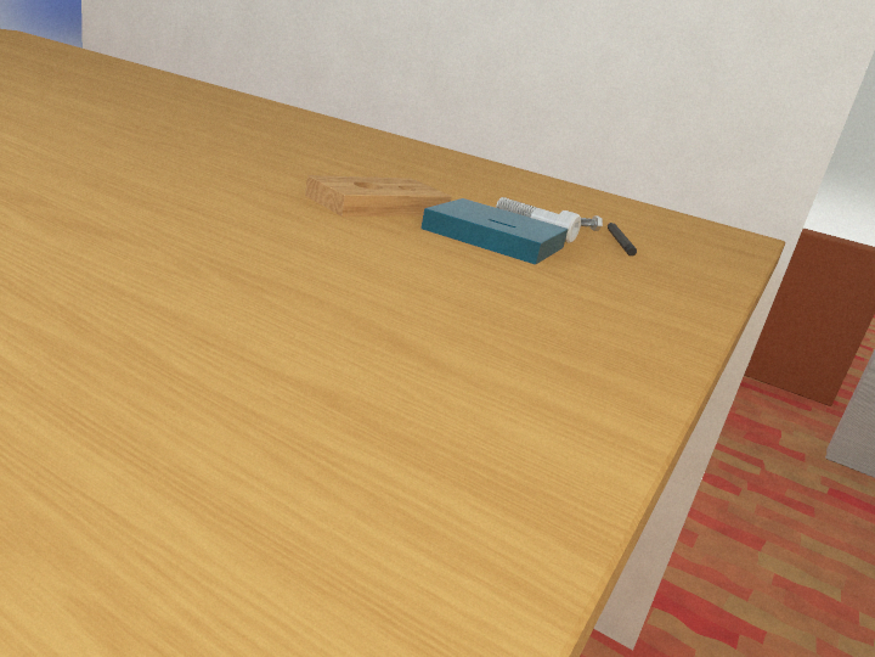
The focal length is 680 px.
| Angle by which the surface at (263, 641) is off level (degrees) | 0 |
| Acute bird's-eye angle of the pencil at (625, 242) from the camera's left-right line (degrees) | 88 |
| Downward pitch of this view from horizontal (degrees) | 23 |
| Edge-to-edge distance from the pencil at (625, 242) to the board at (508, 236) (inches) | 2.2 |
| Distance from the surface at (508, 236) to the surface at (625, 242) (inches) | 5.4 |
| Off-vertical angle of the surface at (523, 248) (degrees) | 0 |
